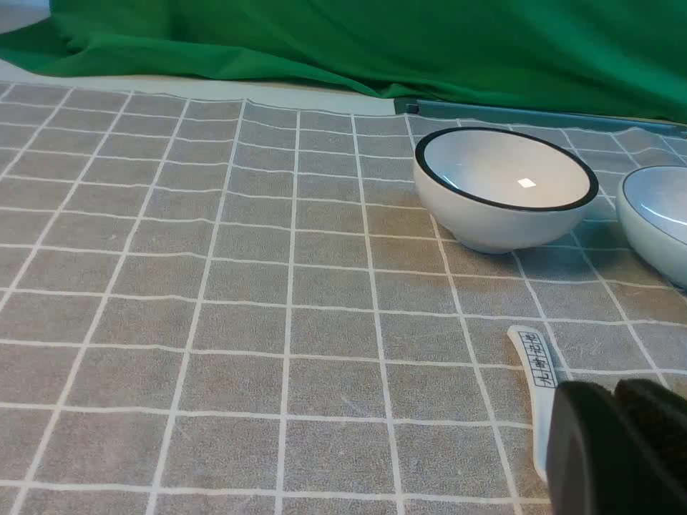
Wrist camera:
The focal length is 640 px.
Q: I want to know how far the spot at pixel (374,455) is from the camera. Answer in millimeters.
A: 275 mm
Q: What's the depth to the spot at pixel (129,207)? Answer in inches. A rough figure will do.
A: 16 in
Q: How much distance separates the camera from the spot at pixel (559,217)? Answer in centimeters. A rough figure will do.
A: 36 cm
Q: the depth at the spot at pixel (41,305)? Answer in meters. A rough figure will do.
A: 0.33 m
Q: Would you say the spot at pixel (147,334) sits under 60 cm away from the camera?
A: Yes
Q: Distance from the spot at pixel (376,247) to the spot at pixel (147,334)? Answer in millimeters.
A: 152 mm
